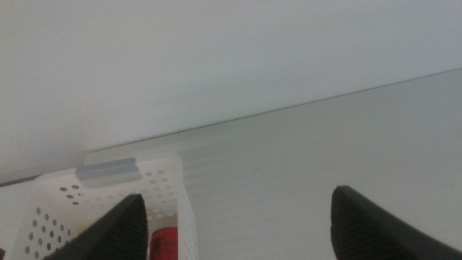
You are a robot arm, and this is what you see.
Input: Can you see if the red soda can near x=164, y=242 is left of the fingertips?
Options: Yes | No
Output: Yes
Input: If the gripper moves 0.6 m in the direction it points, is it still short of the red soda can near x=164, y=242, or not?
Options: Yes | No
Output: No
